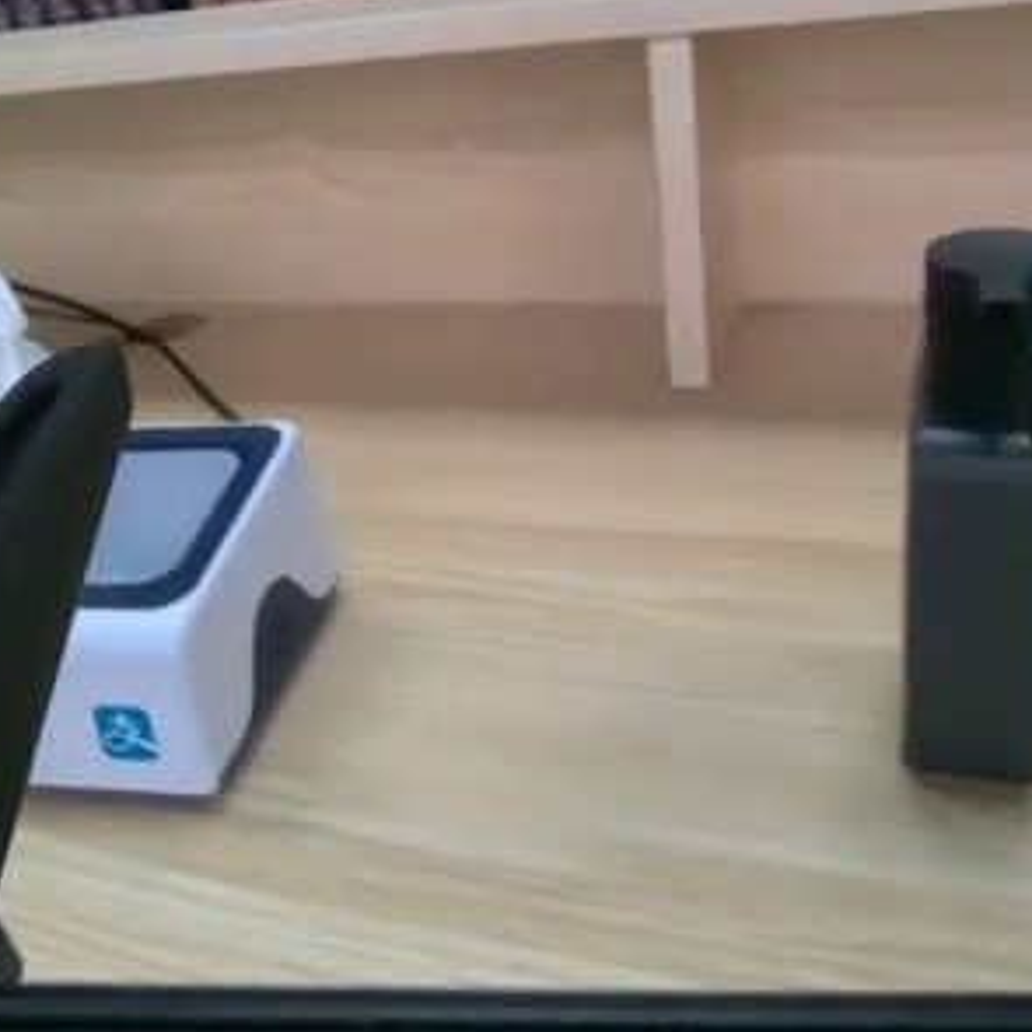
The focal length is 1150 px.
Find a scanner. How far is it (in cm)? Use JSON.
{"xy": [173, 645], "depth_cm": 31.1}
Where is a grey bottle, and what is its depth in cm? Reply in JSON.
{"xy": [988, 536], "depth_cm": 25.6}
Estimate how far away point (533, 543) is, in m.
0.432
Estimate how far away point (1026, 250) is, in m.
0.254
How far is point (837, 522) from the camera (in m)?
0.413
